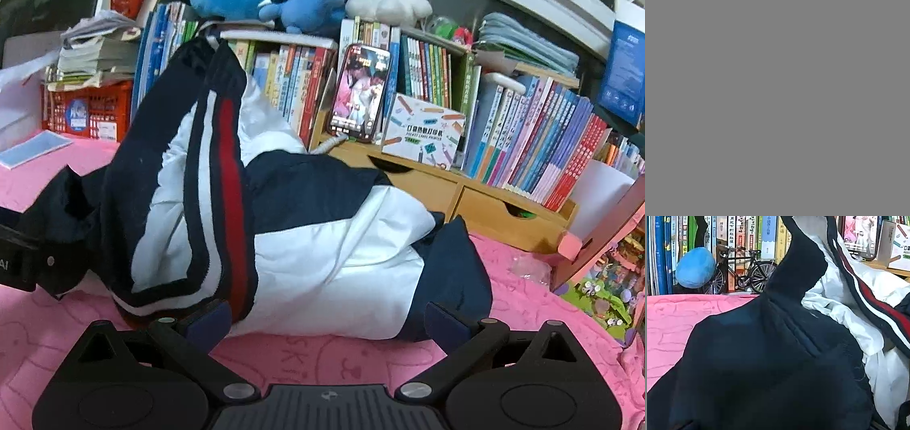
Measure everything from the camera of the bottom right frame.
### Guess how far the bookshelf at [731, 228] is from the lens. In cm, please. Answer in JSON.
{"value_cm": 45.0}

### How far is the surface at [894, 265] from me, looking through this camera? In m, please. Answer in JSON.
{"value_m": 0.462}

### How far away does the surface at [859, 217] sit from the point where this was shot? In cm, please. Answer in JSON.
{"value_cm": 46.0}

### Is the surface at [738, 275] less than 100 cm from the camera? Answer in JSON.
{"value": true}

